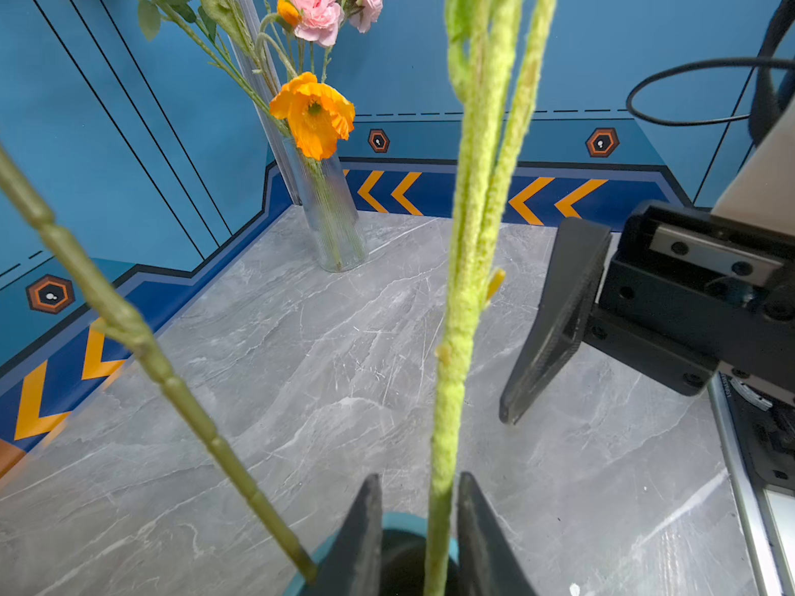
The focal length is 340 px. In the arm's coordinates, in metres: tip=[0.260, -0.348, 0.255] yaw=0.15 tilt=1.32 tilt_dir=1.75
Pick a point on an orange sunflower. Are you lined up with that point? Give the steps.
Orange sunflower: pixel (315, 108)
Spot straight below the gripper: (425, 526)
Error right in the picture ≈ -0.063 m
Error up in the picture ≈ 0.221 m
Picture right, in the arm's axes = (cos(yaw), sin(yaw)) = (cos(0.15), sin(0.15)) = (0.989, 0.149)
Picture up, in the arm's axes = (-sin(yaw), cos(yaw)) = (-0.149, 0.989)
Move = error right × picture right + error up × picture up = -0.063 × (0.989, 0.149) + 0.221 × (-0.149, 0.989) = (-0.095, 0.209) m
Goal = tip + move = (0.260, -0.348) + (-0.095, 0.209) = (0.165, -0.139) m
Length of the move = √((-0.095)² + 0.209²) = 0.230 m
Lined up (within 0.02 m)? 0.230 ≥ 0.02, so no
